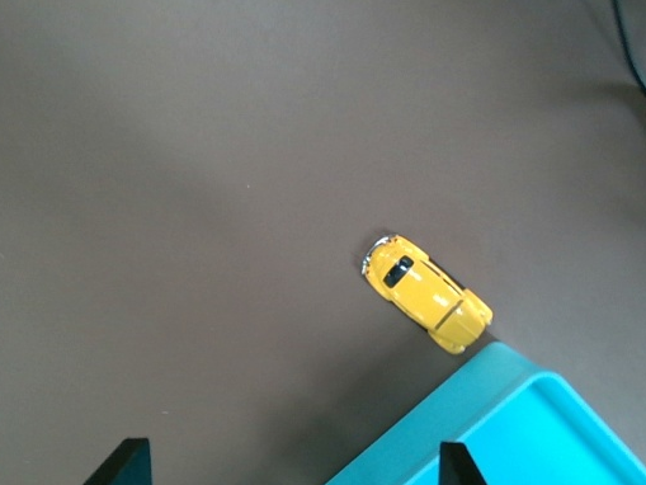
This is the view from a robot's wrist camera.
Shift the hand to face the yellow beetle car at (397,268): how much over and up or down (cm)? right by 6.2 / up by 4.0
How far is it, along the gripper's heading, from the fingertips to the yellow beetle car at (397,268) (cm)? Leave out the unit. 20.9
